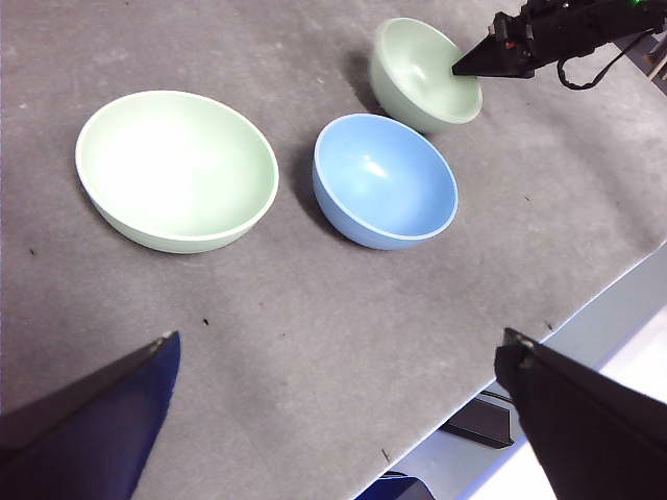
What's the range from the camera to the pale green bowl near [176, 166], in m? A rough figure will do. Approximately 0.40 m.
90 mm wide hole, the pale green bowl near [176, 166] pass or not No.
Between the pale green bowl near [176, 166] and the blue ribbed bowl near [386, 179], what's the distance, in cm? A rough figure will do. Approximately 20 cm.
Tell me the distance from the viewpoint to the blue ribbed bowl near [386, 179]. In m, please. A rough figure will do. Approximately 0.48 m.
